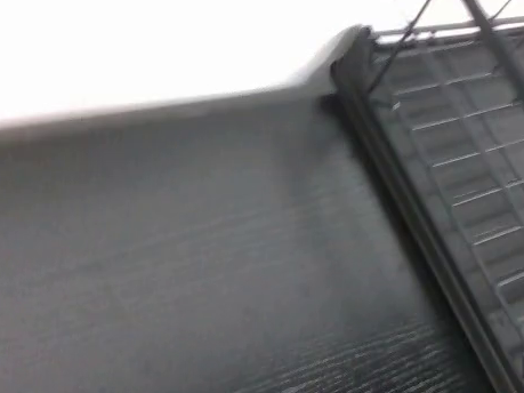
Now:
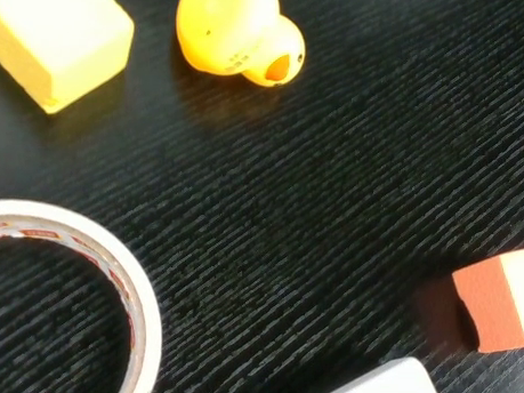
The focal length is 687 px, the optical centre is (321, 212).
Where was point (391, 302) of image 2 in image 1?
out of view
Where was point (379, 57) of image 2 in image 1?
out of view
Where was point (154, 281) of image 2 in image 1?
out of view
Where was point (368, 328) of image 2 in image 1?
out of view
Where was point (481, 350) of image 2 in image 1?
out of view
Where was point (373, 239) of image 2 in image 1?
out of view
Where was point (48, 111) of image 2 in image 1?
out of view
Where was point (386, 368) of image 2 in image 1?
out of view
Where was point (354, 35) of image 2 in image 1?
out of view
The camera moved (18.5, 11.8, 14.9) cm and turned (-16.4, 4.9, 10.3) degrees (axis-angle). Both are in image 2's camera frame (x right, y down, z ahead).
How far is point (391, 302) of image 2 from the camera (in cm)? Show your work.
Same point in image 1: out of view, so can't triangulate
Depth by eye ≈ 28.9 cm
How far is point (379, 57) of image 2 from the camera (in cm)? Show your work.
Same point in image 1: out of view, so can't triangulate
Depth by eye ≈ 32.7 cm
